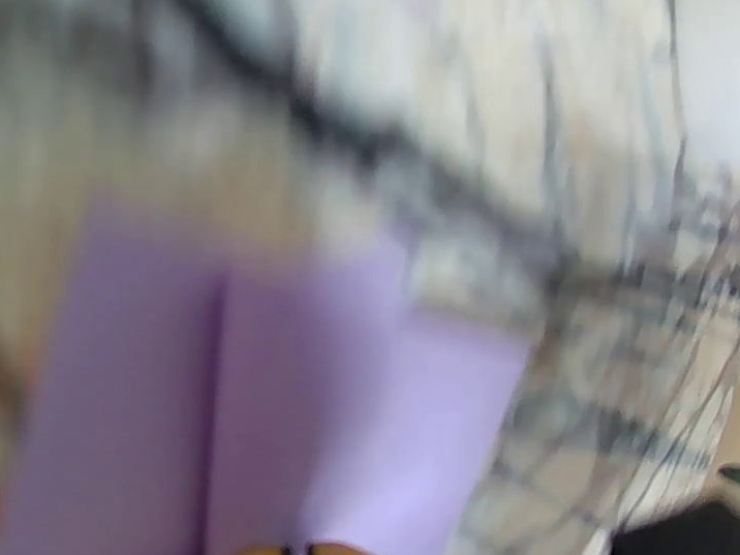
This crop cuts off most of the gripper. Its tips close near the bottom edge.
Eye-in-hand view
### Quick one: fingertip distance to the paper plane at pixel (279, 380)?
3.0 cm

